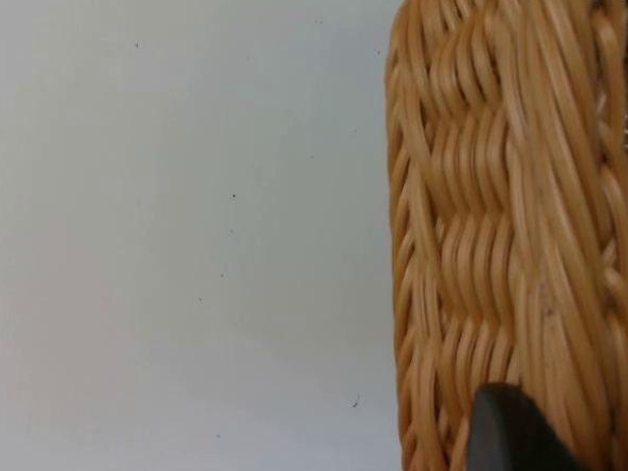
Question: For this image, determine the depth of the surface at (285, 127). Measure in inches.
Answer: The surface at (285, 127) sits 11.4 in from the camera.

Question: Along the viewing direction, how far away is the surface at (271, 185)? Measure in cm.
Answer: Relative to the camera, the surface at (271, 185) sits at a depth of 28.4 cm.

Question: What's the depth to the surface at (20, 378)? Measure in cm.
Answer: The surface at (20, 378) sits 23.2 cm from the camera.

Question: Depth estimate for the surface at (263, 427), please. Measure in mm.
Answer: The estimated depth of the surface at (263, 427) from the camera is 272 mm.

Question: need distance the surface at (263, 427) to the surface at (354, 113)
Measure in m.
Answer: A string stretched from the surface at (263, 427) to the surface at (354, 113) would measure 0.146 m.

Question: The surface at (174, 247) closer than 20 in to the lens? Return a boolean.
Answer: true

